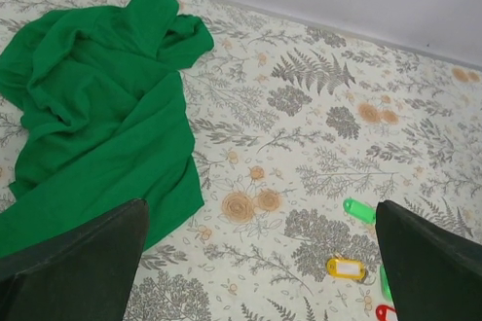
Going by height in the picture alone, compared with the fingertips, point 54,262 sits lower.
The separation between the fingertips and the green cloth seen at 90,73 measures 13.5 inches.
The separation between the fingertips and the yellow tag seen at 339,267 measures 12.9 inches.
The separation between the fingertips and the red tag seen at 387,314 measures 14.1 inches.
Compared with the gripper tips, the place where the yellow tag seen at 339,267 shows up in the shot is lower.
